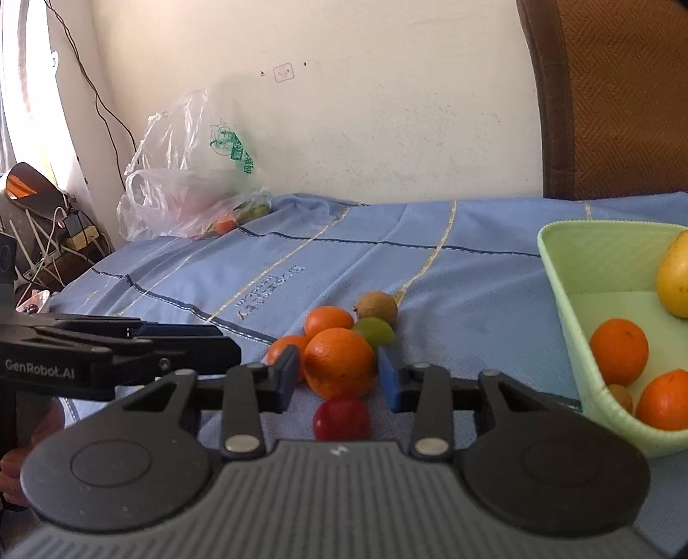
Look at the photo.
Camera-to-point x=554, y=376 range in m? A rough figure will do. Approximately 0.14 m.
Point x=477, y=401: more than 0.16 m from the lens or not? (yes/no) No.
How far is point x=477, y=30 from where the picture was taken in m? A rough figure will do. Approximately 0.23 m.
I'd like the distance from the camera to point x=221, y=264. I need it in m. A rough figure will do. Approximately 0.37 m.
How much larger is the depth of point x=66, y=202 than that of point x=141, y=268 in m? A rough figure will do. Approximately 0.27 m.
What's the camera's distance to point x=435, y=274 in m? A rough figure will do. Approximately 0.25 m.
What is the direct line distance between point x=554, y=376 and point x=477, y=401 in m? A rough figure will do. Approximately 0.10 m.
